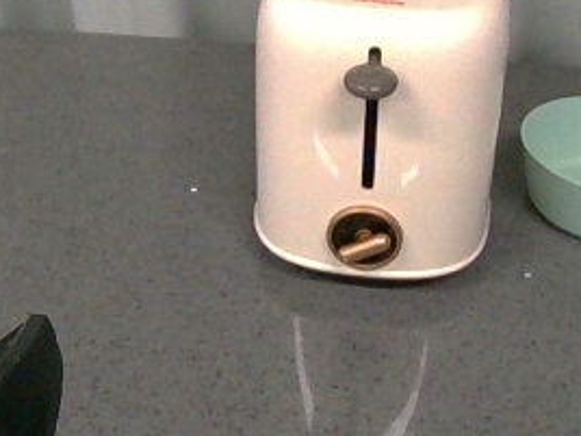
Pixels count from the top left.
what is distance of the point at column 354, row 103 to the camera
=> 40.4 centimetres
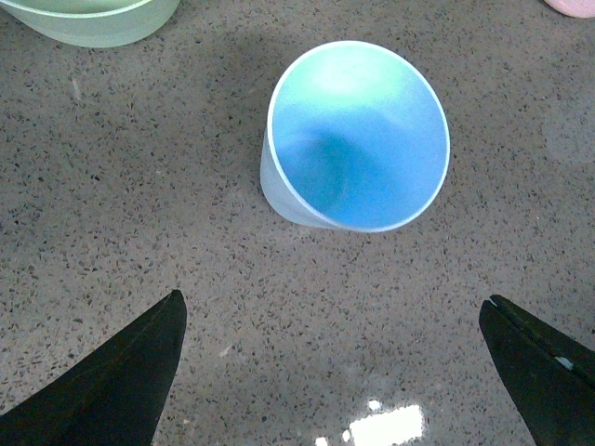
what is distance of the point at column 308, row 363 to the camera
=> 20.8 centimetres
